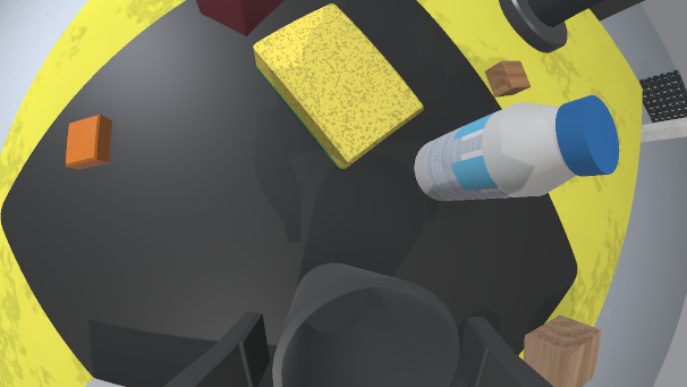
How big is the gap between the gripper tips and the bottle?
97 mm
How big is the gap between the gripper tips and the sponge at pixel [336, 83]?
130 mm
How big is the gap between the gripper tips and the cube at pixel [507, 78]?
212 mm
